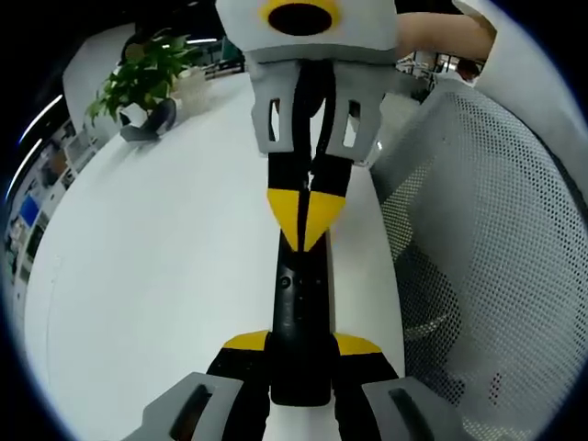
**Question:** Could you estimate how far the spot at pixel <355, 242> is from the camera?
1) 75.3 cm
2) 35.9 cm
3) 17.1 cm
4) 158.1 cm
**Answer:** 3

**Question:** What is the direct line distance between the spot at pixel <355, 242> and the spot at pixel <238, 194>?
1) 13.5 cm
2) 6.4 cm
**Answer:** 1

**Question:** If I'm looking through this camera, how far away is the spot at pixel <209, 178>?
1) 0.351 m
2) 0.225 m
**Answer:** 2

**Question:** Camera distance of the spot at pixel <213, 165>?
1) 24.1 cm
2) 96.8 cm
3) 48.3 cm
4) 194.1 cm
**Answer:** 1

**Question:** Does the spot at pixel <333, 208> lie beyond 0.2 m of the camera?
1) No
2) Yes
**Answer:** 1

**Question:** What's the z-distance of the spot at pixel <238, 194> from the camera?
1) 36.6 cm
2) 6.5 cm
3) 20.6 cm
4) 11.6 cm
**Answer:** 3

